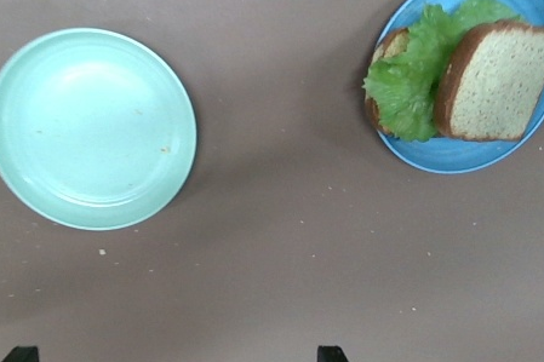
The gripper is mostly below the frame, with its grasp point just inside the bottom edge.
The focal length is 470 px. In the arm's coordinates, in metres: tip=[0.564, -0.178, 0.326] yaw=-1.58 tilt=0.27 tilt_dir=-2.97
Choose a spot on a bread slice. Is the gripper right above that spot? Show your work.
Bread slice: pixel (494, 76)
Spot straight below the gripper: (181, 128)
Error right in the picture ~ 0.278 m
Error up in the picture ~ 0.052 m
Picture right, in the arm's axes = (cos(yaw), sin(yaw)) = (cos(-1.58), sin(-1.58)) = (-0.009, -1.000)
Picture up, in the arm's axes = (-sin(yaw), cos(yaw)) = (1.000, -0.009)
Move = error right * picture right + error up * picture up = 0.278 * (-0.009, -1.000) + 0.052 * (1.000, -0.009) = (0.049, -0.278) m
Goal = tip + move = (0.564, -0.178) + (0.049, -0.278) = (0.613, -0.456) m
Length of the move = sqrt(0.049**2 + (-0.278)**2) = 0.282 m
Lined up (within 0.02 m)? 0.282 >= 0.02, so no
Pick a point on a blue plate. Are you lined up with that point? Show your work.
Blue plate: pixel (91, 118)
Spot straight below the gripper: (181, 128)
Error right in the picture ~ -0.088 m
Error up in the picture ~ 0.012 m
Picture right, in the arm's axes = (cos(yaw), sin(yaw)) = (cos(-1.58), sin(-1.58)) = (-0.009, -1.000)
Picture up, in the arm's axes = (-sin(yaw), cos(yaw)) = (1.000, -0.009)
Move = error right * picture right + error up * picture up = -0.088 * (-0.009, -1.000) + 0.012 * (1.000, -0.009) = (0.013, 0.088) m
Goal = tip + move = (0.564, -0.178) + (0.013, 0.088) = (0.577, -0.090) m
Length of the move = sqrt(0.013**2 + 0.088**2) = 0.089 m
Lined up (within 0.02 m)? 0.089 >= 0.02, so no
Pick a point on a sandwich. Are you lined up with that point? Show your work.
Sandwich: pixel (461, 75)
Spot straight below the gripper: (181, 128)
Error right in the picture ~ 0.238 m
Error up in the picture ~ 0.055 m
Picture right, in the arm's axes = (cos(yaw), sin(yaw)) = (cos(-1.58), sin(-1.58)) = (-0.009, -1.000)
Picture up, in the arm's axes = (-sin(yaw), cos(yaw)) = (1.000, -0.009)
Move = error right * picture right + error up * picture up = 0.238 * (-0.009, -1.000) + 0.055 * (1.000, -0.009) = (0.053, -0.238) m
Goal = tip + move = (0.564, -0.178) + (0.053, -0.238) = (0.617, -0.416) m
Length of the move = sqrt(0.053**2 + (-0.238)**2) = 0.244 m
Lined up (within 0.02 m)? 0.244 >= 0.02, so no
